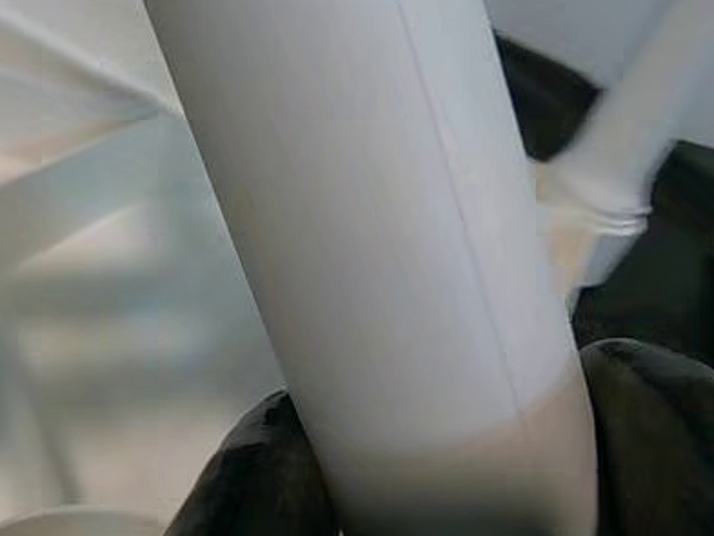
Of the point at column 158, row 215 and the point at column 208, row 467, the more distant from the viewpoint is the point at column 158, row 215.
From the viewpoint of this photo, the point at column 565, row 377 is 0.08 metres away.
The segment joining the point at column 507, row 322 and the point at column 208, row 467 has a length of 0.03 metres.
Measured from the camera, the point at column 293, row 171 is 0.07 metres away.
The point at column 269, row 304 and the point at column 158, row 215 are 0.17 metres apart.
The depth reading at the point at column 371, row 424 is 0.07 metres.
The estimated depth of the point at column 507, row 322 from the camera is 0.07 metres.
